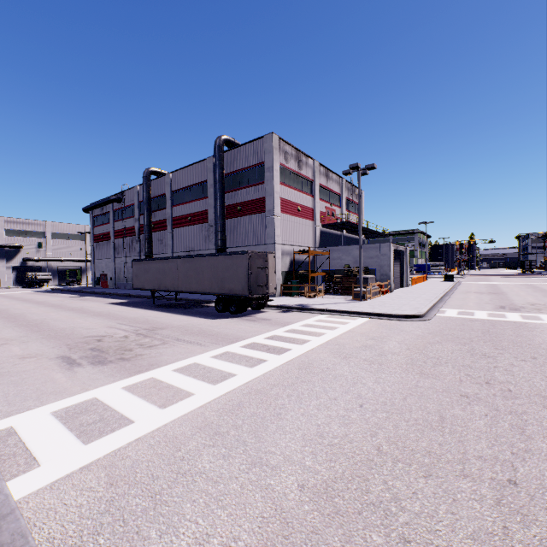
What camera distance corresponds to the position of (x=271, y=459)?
4.13 m

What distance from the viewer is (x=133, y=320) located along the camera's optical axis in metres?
16.0

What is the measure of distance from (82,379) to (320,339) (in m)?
7.89

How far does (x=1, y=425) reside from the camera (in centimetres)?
524

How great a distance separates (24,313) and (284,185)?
23.5 meters

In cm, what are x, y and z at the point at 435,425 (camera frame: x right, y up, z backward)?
(291, -273, -492)

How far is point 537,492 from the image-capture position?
343 cm

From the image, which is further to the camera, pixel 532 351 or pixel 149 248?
pixel 149 248

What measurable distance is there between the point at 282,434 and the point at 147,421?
262cm

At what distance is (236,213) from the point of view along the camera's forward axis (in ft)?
91.7

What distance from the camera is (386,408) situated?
18.2ft

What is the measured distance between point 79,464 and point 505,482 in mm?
5999

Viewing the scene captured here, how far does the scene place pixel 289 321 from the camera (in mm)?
14734

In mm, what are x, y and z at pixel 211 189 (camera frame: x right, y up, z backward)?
(-6740, 9157, -29750)

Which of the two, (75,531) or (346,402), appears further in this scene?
(346,402)

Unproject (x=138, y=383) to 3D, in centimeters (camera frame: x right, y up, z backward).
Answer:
(-350, -283, -706)

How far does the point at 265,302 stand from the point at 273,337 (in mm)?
7484

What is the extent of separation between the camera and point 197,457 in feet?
13.8

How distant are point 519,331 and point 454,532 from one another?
39.7 ft

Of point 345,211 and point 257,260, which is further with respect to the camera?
point 345,211

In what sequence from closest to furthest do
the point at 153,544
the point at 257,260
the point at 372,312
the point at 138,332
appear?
1. the point at 153,544
2. the point at 138,332
3. the point at 372,312
4. the point at 257,260

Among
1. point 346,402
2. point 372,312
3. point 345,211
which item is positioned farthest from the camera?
point 345,211

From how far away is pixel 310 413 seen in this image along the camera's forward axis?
17.8 feet
